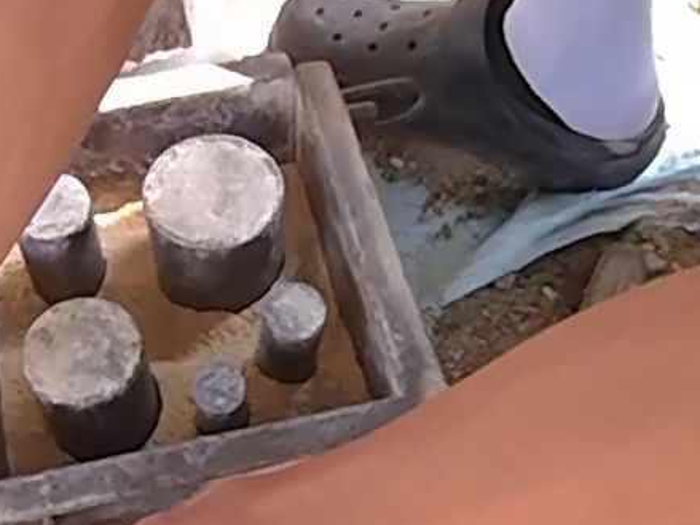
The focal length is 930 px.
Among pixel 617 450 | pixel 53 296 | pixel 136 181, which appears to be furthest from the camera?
pixel 136 181

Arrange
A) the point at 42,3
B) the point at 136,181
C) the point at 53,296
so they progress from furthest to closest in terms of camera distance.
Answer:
the point at 136,181, the point at 53,296, the point at 42,3

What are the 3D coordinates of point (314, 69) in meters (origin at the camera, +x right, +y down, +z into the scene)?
(-0.021, -0.110, 0.542)

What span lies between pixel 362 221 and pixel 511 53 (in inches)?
7.22

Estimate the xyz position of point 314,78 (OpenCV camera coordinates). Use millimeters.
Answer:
(-21, -104, 538)

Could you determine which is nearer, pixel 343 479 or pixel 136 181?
pixel 343 479

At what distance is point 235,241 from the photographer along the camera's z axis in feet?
1.55

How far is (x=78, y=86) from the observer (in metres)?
0.33

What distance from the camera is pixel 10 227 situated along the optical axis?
0.35 m

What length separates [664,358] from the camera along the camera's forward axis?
10.33 inches

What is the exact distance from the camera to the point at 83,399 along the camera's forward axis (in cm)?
41.8

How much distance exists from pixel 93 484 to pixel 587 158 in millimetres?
396

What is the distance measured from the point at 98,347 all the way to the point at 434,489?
0.20 m

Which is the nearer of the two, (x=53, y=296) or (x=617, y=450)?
(x=617, y=450)

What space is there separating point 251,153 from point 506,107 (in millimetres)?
195

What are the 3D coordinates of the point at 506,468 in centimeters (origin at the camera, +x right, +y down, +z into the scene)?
(4.7, 6.2, 28.4)

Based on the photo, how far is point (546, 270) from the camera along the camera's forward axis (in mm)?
631

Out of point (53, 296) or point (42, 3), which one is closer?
point (42, 3)

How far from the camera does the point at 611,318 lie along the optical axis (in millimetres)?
292

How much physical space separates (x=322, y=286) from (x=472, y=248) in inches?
5.41

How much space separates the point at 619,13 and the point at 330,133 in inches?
7.28

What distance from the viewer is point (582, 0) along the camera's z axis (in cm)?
56.3

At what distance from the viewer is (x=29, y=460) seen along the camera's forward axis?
1.537ft
